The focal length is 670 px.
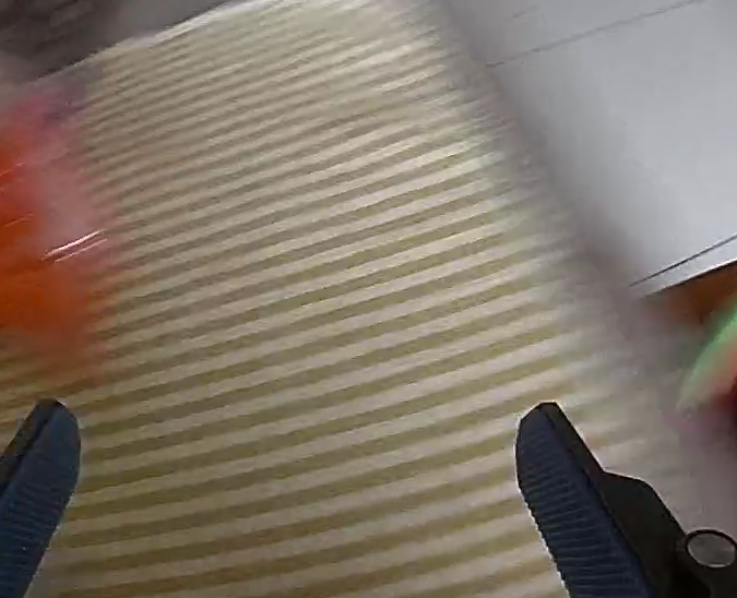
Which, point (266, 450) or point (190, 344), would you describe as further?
point (190, 344)

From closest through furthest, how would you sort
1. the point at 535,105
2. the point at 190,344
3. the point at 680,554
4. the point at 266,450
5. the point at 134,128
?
the point at 680,554
the point at 266,450
the point at 190,344
the point at 134,128
the point at 535,105

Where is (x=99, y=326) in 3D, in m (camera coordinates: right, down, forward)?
(-0.105, 0.012, 0.251)

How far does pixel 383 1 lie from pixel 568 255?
0.17m

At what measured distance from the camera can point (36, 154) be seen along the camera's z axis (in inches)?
9.79

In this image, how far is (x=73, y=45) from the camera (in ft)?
1.22

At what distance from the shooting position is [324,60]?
1.003 ft

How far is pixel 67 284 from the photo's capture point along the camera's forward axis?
0.798ft

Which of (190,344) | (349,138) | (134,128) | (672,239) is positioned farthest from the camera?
(672,239)

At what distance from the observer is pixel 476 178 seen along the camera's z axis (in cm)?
25.2

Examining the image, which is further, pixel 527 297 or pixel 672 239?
pixel 672 239

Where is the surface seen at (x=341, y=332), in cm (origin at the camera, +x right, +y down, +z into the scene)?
(-0.9, 1.1, 23.1)

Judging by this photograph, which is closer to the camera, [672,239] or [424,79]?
[424,79]

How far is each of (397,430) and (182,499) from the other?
0.07m

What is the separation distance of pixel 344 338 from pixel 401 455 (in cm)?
4.7

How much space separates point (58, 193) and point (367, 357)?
14.3 centimetres

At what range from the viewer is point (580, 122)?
1.25 meters

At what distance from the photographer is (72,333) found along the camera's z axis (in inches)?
9.40

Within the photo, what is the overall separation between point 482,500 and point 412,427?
0.107 feet

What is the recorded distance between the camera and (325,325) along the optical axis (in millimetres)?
234

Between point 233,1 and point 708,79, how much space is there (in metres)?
1.24

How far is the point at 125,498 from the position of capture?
21.2cm

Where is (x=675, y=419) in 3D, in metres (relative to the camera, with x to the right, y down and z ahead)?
(0.100, 0.040, 0.200)
